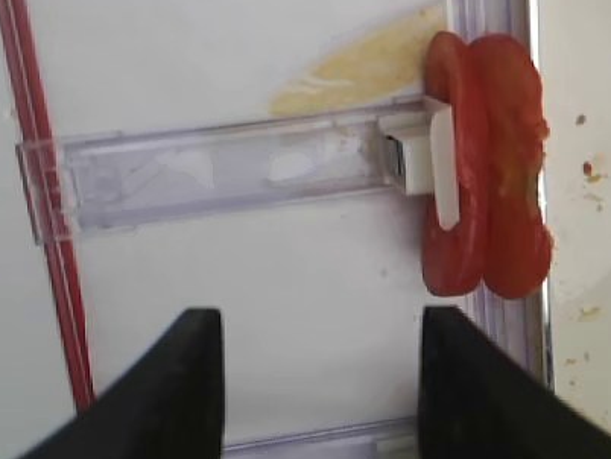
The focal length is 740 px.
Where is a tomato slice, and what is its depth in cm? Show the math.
Position in the image: (509, 84)
Edge pixels: (505, 36), (522, 295)
Apparent size = sqrt((522 - 505)**2 + (295 - 36)**2) = 260 px
Physical size ~ 8.7 cm
Distance from the camera = focal length * physical size / apparent size = 740 * 8.7 / 260 = 24.8 cm
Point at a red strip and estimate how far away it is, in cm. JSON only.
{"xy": [64, 269], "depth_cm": 29.2}
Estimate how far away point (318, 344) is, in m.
0.308
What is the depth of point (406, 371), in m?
0.315
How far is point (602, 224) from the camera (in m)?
0.306
